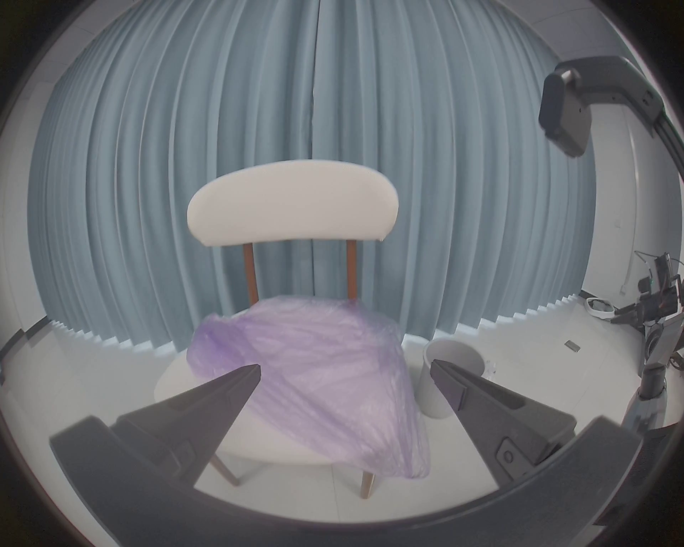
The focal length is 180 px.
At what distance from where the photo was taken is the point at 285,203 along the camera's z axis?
1.265ft

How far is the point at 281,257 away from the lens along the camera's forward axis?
67.0 centimetres

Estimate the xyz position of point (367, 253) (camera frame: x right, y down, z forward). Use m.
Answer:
(0.101, -0.081, 0.716)

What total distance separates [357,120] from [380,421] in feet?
2.751

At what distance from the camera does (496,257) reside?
0.817 m

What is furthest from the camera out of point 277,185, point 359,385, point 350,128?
point 350,128

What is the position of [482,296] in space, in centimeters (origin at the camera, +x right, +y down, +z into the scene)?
(81.3, 13.1, 90.3)

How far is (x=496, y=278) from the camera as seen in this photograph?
3.114 ft

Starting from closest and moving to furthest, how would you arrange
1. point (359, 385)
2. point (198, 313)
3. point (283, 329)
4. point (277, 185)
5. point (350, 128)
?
point (359, 385) < point (283, 329) < point (277, 185) < point (350, 128) < point (198, 313)

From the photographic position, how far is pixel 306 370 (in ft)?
0.802

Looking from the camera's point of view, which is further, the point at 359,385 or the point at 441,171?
the point at 441,171

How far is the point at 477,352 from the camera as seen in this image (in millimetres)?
533

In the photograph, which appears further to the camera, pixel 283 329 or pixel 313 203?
pixel 313 203

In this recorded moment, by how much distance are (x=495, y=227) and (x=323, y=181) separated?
0.947 metres

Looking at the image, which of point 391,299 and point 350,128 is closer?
point 350,128

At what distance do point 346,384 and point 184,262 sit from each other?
0.802 m

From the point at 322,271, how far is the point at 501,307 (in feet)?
4.153

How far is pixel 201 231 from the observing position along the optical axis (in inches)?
13.80

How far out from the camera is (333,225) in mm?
408

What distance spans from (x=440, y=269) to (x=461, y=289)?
20.2 cm

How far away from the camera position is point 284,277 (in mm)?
701

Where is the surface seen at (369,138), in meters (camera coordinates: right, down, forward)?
(0.100, -0.496, 0.579)

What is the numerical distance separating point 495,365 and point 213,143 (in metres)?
1.578
